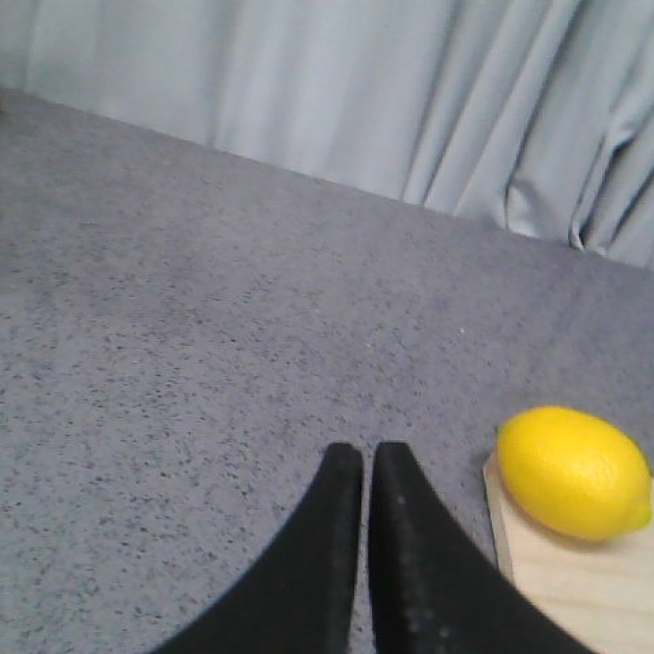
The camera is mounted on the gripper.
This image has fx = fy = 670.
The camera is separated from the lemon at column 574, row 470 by 14.0 in.
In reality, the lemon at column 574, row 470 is 3.0 in wide.
